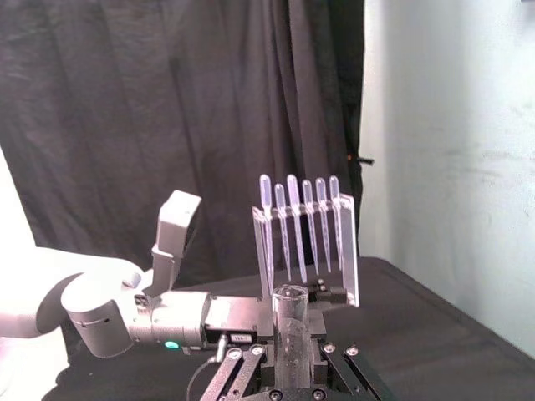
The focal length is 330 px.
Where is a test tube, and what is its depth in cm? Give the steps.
Pixel: (290, 298)
Edge pixels: (274, 336), (309, 335)
Apparent span = √((309 − 274)² + (336 − 335)²) = 35 px
True span ≈ 1.6 cm
Distance from the camera = focal length × true span / apparent span = 330 × 1.6 / 35 = 15.1 cm
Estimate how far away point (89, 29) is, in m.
1.120
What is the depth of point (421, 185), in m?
1.042
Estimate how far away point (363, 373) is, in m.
0.138
